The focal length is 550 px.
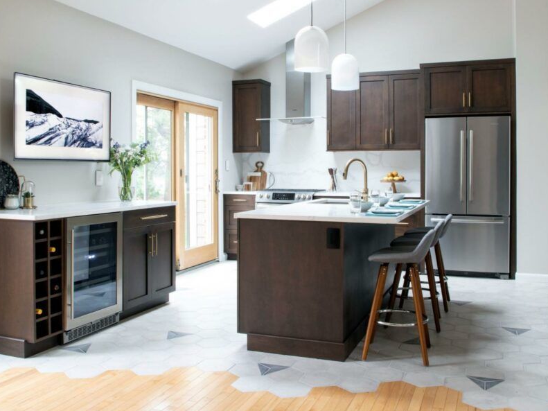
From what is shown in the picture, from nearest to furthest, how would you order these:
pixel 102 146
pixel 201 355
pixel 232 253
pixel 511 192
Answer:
pixel 201 355 → pixel 102 146 → pixel 511 192 → pixel 232 253

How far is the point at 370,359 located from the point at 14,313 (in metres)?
2.23

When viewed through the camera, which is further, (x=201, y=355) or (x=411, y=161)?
(x=411, y=161)

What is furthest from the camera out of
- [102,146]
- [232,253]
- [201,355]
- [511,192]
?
[232,253]

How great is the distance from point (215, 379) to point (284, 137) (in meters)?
4.71

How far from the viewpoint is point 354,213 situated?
347 cm

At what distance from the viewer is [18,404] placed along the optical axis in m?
2.73

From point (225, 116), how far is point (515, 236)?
12.2ft

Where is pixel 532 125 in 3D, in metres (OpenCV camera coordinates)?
(2.70, -0.83, 5.64)

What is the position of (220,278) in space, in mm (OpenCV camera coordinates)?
(-568, 784, 5871)

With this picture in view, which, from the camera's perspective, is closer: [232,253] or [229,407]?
[229,407]

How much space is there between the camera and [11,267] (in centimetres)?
347

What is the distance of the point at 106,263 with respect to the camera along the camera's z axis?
13.1 ft

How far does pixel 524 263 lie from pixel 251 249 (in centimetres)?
359

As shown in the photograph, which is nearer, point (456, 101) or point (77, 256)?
point (77, 256)

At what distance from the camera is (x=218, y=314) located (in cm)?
442

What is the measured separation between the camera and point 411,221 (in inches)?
241

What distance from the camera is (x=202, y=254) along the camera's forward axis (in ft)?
21.7

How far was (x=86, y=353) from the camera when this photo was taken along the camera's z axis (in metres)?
3.51

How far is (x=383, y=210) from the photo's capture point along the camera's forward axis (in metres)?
3.61

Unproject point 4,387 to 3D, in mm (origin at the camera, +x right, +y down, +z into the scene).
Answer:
(-1435, 967, 2964)

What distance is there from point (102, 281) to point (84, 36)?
2074mm

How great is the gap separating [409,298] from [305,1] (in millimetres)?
3444
